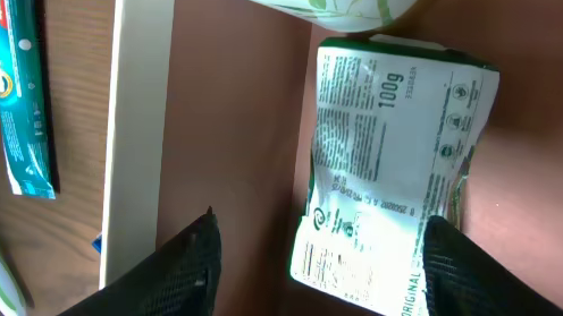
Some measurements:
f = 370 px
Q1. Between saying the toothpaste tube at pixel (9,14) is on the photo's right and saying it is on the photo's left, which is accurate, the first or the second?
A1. the second

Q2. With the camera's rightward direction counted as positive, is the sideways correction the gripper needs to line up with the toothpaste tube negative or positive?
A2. negative

